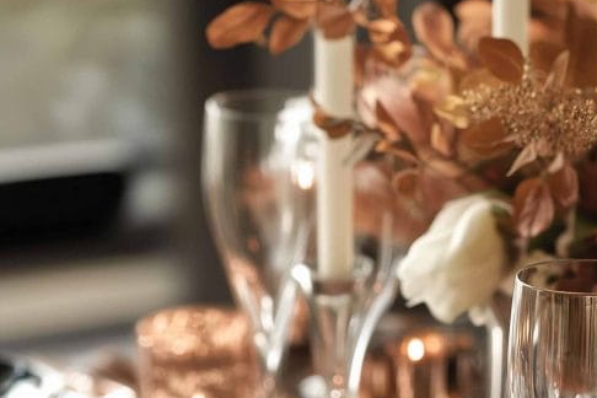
Prompt: Is the white taper candle seen at (x=334, y=157) located more distant from the camera compared to the surface at (x=547, y=367)? Write 1 for yes and 0 for no.
Response: 1

Prompt: Is the distance from the camera to the surface at (x=437, y=347) smaller than the distance from the camera to the surface at (x=296, y=9)? Write 1 for yes and 0 for no.
Response: 0

Prompt: Estimate how far from the lens the surface at (x=272, y=143) is.
Response: 1.59 m

